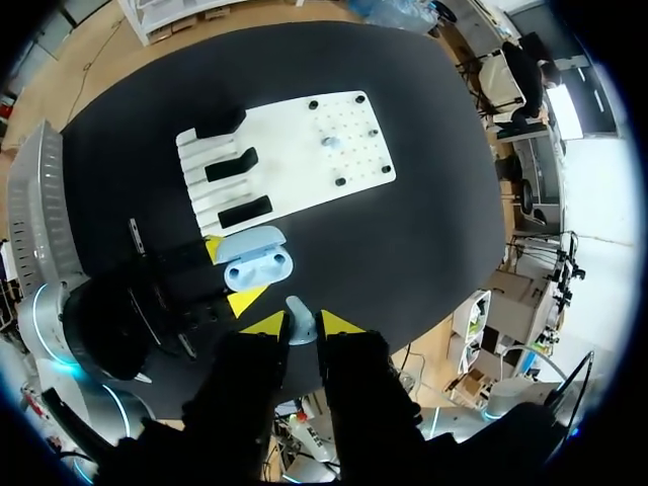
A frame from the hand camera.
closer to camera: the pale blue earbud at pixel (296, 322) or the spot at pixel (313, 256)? pale blue earbud at pixel (296, 322)
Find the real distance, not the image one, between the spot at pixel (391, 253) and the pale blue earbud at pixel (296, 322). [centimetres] 27.0
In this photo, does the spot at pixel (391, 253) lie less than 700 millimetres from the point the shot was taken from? Yep
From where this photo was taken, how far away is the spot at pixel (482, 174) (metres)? 0.378
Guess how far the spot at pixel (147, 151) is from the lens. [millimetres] 224
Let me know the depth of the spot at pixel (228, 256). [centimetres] 13.0
